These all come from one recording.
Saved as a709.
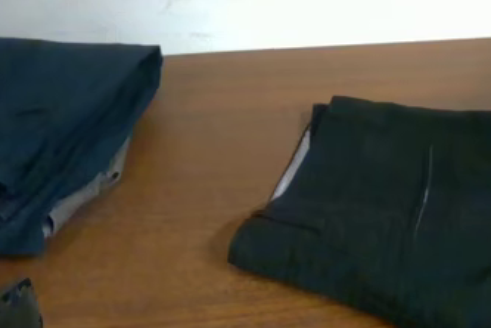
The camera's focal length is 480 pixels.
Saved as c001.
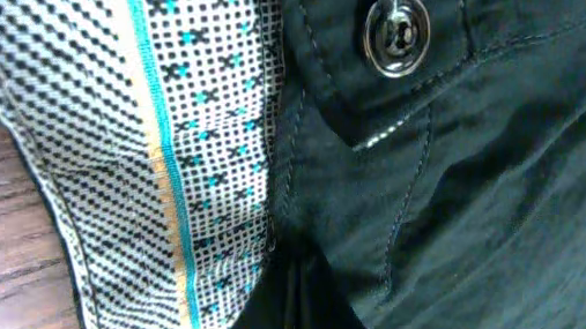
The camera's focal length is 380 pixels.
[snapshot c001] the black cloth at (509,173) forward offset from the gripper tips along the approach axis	4 centimetres
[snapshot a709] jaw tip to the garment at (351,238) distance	25 centimetres
